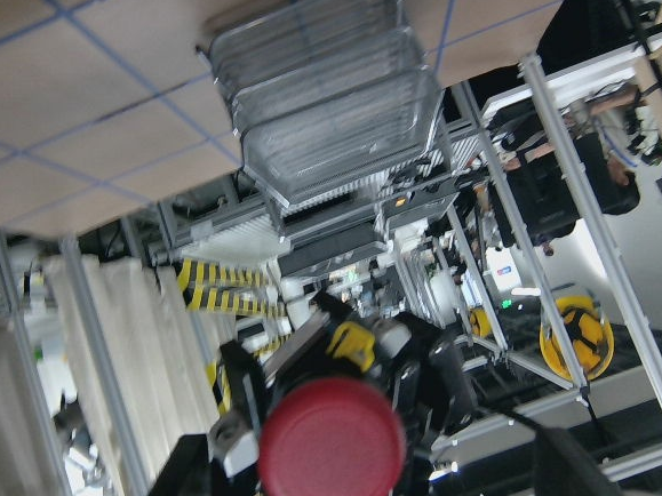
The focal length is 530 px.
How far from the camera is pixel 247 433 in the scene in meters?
0.242

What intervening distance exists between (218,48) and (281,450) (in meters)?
0.435

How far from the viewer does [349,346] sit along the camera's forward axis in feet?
0.822

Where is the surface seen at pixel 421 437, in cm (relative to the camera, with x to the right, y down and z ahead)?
(4.6, 9.7, 27.2)

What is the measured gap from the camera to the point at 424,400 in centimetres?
27.2

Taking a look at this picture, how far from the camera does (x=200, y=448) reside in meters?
0.135

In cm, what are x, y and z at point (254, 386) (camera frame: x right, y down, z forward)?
(-3.6, 6.5, 24.6)

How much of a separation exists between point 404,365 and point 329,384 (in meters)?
0.051

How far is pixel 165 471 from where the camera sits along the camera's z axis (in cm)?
12.3

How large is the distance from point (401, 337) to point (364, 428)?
2.07 inches

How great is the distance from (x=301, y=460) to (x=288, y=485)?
0.036ft

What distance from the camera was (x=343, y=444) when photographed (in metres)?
0.216

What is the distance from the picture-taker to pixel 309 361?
253 mm

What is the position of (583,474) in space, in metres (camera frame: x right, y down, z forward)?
(0.057, 0.051, 0.119)

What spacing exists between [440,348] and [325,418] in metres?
0.079

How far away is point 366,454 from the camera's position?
0.705ft

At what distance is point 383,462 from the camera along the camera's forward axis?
0.216 meters

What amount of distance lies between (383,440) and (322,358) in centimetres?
5.1
